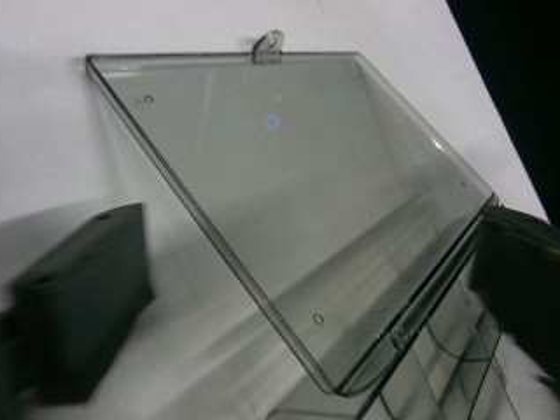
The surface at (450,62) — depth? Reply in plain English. It's 398 mm away.
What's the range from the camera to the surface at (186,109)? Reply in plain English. The surface at (186,109) sits about 145 mm away.
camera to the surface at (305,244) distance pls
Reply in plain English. Close to 166 mm.
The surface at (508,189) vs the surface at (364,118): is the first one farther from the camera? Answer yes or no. yes
